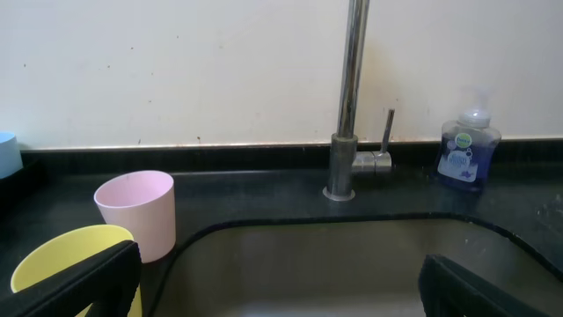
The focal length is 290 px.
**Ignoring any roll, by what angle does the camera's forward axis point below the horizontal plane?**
About 26 deg

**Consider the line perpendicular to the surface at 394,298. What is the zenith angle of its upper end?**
About 78 deg

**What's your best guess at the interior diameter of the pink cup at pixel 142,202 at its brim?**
About 6.8 cm

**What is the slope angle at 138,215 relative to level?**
About 88 deg

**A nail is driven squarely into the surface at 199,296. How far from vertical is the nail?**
About 74 deg

